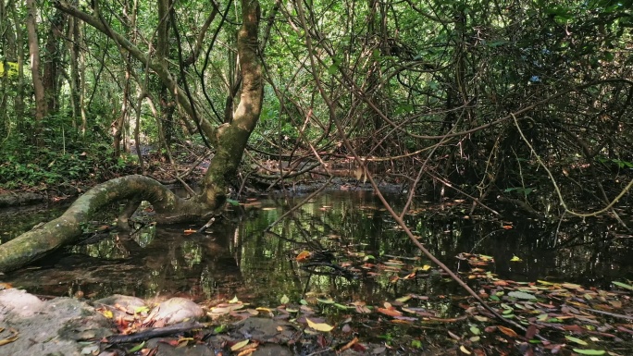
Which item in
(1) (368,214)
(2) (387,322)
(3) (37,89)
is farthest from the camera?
(3) (37,89)

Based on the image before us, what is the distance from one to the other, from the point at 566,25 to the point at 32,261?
5.82 m

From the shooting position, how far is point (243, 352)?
2.19 metres

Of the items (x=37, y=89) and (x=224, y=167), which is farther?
(x=37, y=89)

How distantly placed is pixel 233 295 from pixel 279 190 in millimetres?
5867

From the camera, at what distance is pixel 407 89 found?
22.4 feet

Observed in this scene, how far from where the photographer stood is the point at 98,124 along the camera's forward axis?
9.73 meters

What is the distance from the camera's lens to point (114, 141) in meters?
8.69

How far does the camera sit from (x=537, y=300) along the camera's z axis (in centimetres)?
295

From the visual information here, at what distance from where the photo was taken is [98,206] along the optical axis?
4.40 metres

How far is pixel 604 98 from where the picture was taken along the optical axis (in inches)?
203

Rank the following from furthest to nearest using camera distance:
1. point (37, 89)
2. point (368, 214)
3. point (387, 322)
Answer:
1. point (37, 89)
2. point (368, 214)
3. point (387, 322)

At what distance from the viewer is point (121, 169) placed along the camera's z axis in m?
8.72

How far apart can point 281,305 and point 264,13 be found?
166 inches

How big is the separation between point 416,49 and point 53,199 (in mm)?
6654

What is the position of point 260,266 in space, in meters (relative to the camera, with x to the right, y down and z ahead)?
(-0.53, 0.84, 3.81)

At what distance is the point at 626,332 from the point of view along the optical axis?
2.48 meters

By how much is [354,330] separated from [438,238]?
2.73 m

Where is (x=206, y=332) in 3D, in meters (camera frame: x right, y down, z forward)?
(-0.65, 0.91, 2.39)

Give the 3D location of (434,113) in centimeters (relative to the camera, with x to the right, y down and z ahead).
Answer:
(150, -82, 513)

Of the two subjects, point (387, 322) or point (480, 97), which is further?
point (480, 97)

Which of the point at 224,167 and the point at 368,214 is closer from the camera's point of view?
the point at 224,167

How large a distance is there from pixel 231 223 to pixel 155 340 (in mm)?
3509
